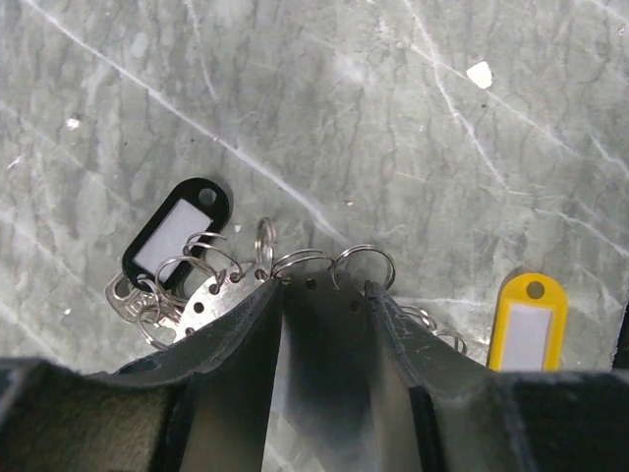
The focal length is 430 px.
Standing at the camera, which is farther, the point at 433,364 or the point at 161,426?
the point at 433,364

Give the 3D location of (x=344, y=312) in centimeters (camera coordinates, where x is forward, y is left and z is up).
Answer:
(15.7, -1.1, -2.8)

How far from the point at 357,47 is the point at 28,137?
13.6cm

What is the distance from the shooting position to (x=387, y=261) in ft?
0.516

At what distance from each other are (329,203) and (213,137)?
0.052 m

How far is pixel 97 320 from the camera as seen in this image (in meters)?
0.170

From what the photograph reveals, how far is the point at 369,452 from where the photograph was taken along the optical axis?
0.509 ft

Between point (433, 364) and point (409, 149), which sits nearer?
point (433, 364)

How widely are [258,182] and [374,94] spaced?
2.18 inches

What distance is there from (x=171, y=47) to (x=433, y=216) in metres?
0.122

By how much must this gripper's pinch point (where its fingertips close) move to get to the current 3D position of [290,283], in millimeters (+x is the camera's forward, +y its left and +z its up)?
(11, 12, 0)

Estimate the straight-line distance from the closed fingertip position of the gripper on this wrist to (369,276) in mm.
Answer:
20

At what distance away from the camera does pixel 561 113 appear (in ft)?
0.498

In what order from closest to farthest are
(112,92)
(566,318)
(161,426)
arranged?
1. (161,426)
2. (566,318)
3. (112,92)

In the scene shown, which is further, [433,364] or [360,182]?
[360,182]

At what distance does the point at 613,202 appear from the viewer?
148mm

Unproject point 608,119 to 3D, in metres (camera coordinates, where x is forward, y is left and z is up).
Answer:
(0.150, -0.109, 0.043)

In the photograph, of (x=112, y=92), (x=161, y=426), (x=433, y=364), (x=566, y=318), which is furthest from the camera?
(x=112, y=92)

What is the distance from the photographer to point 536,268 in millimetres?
151

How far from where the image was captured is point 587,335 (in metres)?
0.148

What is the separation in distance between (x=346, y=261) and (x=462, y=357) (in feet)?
0.264

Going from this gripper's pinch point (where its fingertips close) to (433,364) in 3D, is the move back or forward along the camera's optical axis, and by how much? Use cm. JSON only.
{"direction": "back", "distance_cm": 7.3}

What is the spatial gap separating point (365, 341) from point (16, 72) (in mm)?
176

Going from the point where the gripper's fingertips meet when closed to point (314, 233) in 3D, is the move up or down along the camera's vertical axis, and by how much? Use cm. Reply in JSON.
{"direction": "up", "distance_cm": 1.9}

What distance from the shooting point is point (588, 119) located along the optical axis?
151 millimetres

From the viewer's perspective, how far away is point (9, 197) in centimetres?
17.7

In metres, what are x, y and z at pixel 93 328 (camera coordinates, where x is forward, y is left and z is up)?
(0.170, 0.086, -0.036)
